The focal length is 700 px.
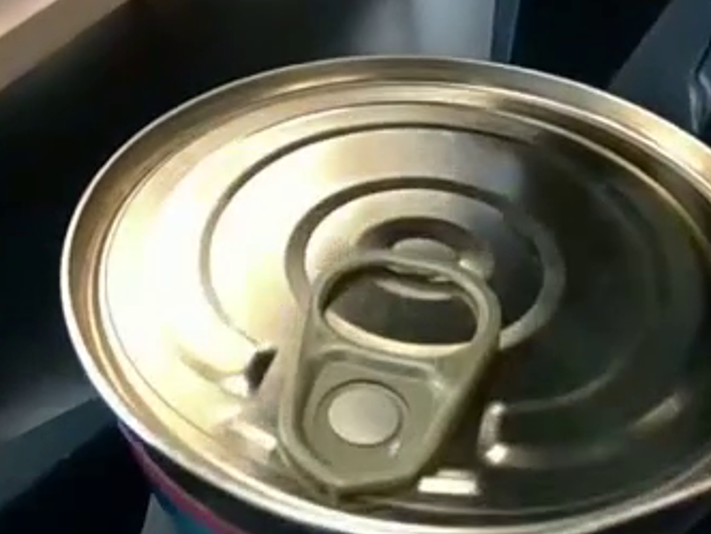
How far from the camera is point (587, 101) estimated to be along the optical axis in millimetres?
100

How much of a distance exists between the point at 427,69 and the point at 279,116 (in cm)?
2.4

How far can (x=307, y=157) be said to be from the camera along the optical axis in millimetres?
97

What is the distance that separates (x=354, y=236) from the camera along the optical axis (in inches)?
3.42

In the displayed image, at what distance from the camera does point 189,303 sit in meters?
0.080

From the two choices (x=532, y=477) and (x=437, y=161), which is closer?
(x=532, y=477)

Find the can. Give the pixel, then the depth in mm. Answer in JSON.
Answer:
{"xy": [437, 342], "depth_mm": 76}

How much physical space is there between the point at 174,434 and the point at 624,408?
0.150 feet

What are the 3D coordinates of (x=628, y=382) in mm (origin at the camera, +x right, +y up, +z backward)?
(29, -12, -73)

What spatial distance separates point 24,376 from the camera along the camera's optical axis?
17.2 centimetres

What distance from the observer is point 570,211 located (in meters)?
0.090

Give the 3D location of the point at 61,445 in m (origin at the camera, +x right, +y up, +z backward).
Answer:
(-0.034, -0.021, -0.079)

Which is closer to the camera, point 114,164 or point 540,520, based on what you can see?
point 540,520

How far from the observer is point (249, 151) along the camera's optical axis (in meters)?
0.098

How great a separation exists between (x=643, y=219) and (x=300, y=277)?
1.71 inches

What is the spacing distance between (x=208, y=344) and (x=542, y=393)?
0.036 meters

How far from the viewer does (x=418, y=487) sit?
0.212 ft
